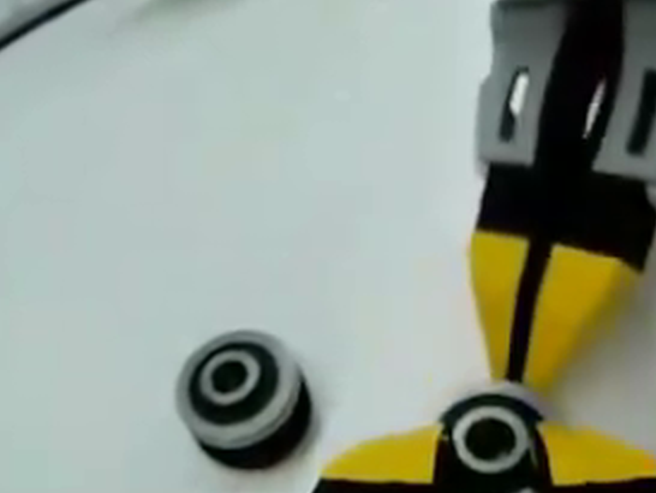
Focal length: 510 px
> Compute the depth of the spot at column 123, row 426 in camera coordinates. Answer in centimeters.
17.2 centimeters
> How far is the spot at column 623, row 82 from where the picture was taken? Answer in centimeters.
11.9 centimeters
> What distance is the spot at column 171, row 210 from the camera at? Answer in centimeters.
26.8 centimeters
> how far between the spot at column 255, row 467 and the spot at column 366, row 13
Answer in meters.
0.438 meters
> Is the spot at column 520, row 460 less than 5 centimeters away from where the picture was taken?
no
